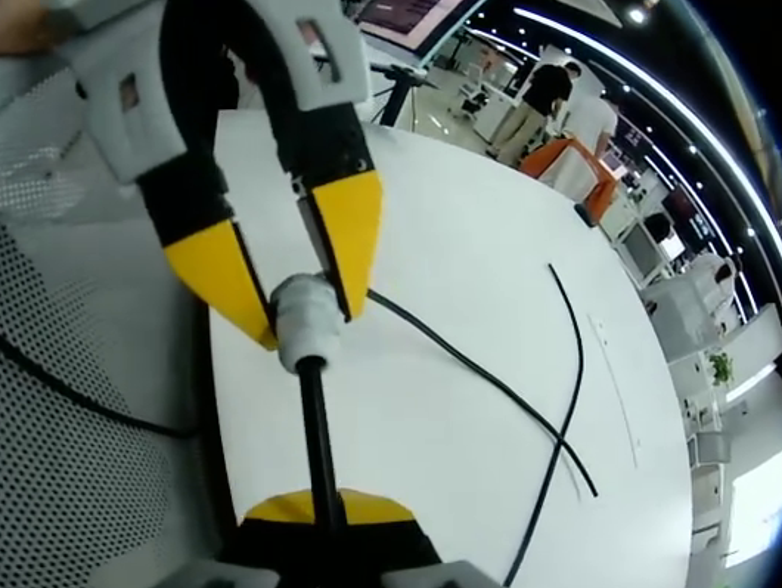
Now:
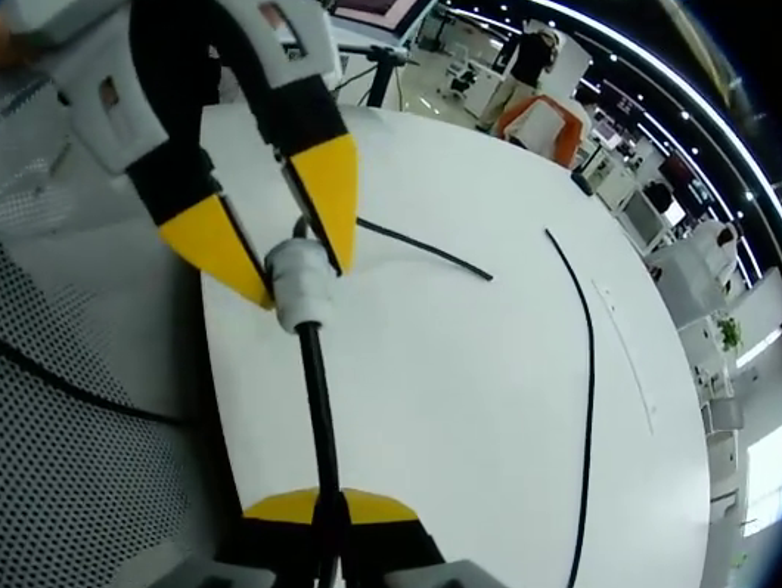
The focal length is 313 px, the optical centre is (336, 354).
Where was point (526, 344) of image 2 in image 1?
[520, 377]
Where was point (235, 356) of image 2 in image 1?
[237, 371]
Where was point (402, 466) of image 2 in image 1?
[393, 490]
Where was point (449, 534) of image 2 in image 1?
hidden
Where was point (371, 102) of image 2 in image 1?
[384, 120]
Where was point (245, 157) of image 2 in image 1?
[255, 166]
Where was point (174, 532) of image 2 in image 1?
[165, 540]
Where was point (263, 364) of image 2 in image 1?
[264, 381]
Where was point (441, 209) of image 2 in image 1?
[448, 237]
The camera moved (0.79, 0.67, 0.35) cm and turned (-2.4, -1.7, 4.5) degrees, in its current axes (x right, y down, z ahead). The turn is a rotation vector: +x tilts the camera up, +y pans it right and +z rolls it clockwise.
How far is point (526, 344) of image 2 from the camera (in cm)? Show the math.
Match in image 1: (520, 377)
Lens distortion: too large to triangulate
Estimated depth ≈ 27.6 cm
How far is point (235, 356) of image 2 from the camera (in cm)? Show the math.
Match in image 1: (237, 371)
Lens distortion: small
Without the rotation = (237, 371) rotated by (2.4, 1.7, -4.5) degrees = (248, 365)
Parallax in x = 248 - 235 = 13 px
Pixels from centre = 248 - 336 = -88 px
Depth = (focal length · move right - pixels from centre · move ahead) / parallax = (313 · 0.79 - (-88) · 0.35) / 13 = (247.27 - (-30.8)) / 13 = 278.07 / 13 = 21.4 cm
